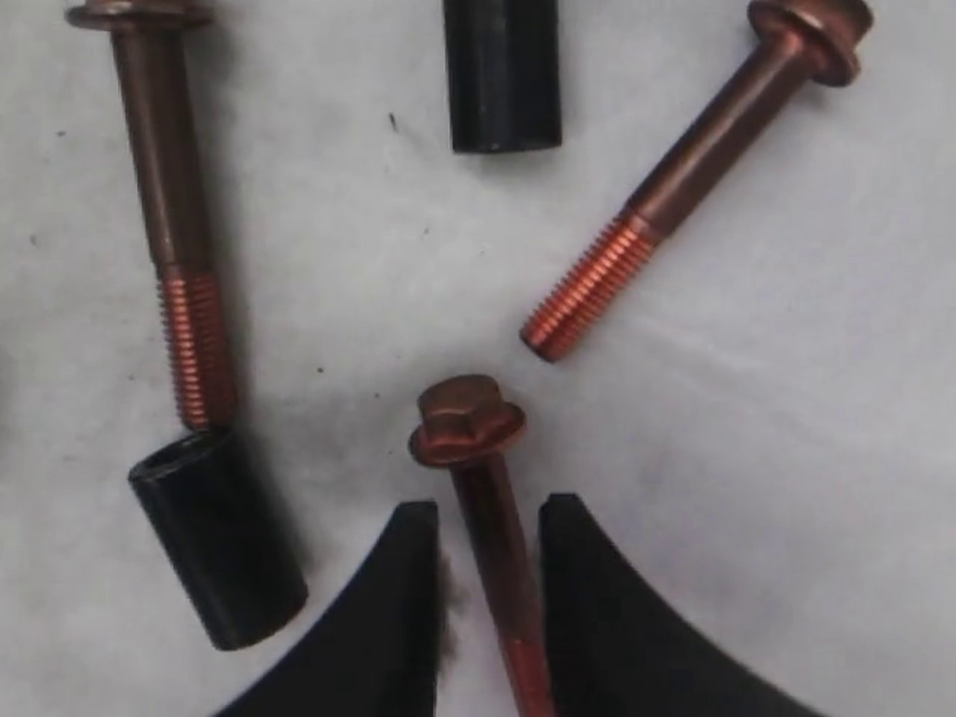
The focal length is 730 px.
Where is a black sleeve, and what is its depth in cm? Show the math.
Position in the image: (217, 538)
Opposite edges: (175, 443), (273, 633)
Apparent size = sqrt((273 - 175)^2 + (633 - 443)^2) = 214 px
Real size ≈ 3.8 cm
Distance = focal length * real size / apparent size = 730 * 3.8 / 214 = 13.0 cm
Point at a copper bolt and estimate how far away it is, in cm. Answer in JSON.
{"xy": [468, 421], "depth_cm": 12.6}
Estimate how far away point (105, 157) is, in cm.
12.6
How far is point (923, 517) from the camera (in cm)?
15.6
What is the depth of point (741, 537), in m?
0.153
